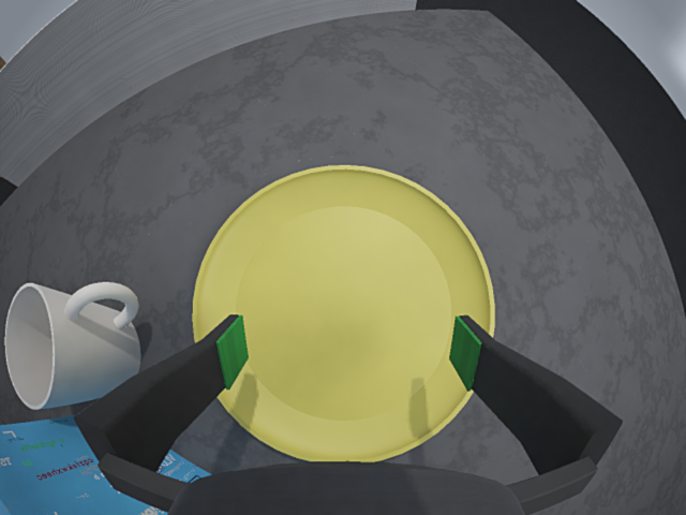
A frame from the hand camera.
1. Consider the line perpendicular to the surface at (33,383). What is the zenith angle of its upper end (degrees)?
89 degrees
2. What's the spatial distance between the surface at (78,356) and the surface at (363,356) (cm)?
17.6 cm
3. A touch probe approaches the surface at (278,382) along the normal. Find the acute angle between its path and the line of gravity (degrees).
0 degrees
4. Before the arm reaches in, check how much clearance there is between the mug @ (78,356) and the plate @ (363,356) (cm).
4.1 cm
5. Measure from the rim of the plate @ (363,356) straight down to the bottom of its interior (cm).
1.2 cm
